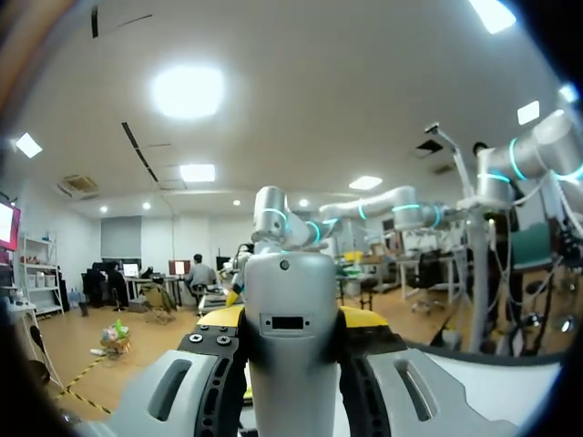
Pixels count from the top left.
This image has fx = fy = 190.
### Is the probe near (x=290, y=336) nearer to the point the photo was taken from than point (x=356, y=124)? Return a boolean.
True

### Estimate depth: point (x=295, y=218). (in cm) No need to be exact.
It's about 65 centimetres away.

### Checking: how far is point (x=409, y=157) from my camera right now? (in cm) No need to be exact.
304 centimetres or so.

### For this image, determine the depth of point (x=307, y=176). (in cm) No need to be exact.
About 375 centimetres from the camera.

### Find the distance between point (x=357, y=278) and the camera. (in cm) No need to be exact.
About 222 centimetres from the camera.

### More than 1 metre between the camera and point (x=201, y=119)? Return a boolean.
True

